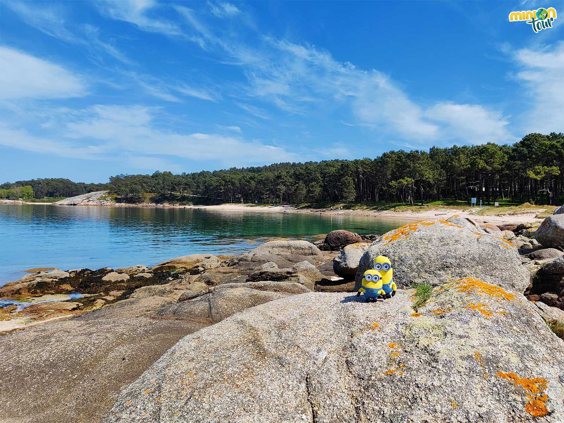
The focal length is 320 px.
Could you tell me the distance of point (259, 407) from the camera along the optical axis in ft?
15.2

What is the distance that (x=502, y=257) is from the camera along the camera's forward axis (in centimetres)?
869

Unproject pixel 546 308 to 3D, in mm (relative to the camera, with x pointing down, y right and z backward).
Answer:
(2378, 6445, -7750)

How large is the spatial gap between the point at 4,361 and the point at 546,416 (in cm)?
964

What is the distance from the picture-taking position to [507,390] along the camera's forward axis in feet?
13.6

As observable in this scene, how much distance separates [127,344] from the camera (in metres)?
7.41

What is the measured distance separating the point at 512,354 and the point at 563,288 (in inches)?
312

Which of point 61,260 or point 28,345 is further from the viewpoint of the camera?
point 61,260

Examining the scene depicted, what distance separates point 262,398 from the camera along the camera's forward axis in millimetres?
4758

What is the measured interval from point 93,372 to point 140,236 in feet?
164

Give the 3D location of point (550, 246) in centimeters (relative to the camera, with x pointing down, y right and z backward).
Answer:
(203, 1572, -1858)

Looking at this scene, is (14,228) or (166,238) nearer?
(166,238)

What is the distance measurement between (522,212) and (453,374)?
256 feet

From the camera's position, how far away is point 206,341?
632 centimetres

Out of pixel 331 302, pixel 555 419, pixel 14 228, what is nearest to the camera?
pixel 555 419

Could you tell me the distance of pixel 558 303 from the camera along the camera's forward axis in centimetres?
925

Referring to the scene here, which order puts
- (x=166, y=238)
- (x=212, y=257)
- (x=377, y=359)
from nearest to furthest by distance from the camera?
(x=377, y=359)
(x=212, y=257)
(x=166, y=238)

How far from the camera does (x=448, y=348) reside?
479 cm

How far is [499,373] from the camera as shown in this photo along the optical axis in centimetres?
434

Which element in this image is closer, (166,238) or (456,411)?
(456,411)

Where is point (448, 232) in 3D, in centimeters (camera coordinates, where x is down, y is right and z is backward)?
(61, 481, -916)

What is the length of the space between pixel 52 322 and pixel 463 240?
15.9 meters

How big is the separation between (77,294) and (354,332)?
21.7m
